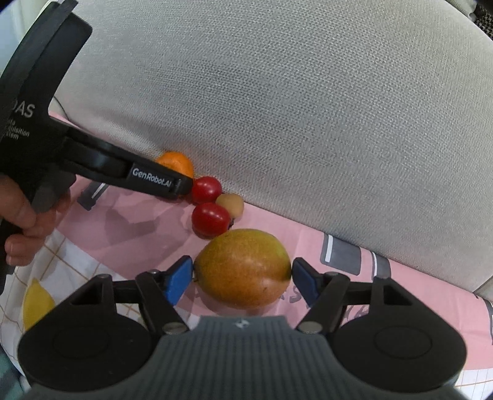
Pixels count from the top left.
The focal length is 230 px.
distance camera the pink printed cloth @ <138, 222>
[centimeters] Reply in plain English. Along the camera's viewing axis, the pink printed cloth @ <138, 222> is 21.7 centimeters out.
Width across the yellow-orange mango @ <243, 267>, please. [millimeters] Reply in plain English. A gripper closing on the yellow-orange mango @ <243, 267> needs an opening of about 58 millimeters.
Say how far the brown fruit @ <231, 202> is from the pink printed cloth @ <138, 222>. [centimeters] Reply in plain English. The 3D distance between the brown fruit @ <231, 202> and the pink printed cloth @ <138, 222> comes to 9.6 centimeters.
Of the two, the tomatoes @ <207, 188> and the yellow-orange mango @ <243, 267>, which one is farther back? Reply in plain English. Given the tomatoes @ <207, 188> and the yellow-orange mango @ <243, 267>, the farther one from the lens is the tomatoes.
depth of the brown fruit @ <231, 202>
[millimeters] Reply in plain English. The brown fruit @ <231, 202> has a depth from the camera of 225 millimeters.
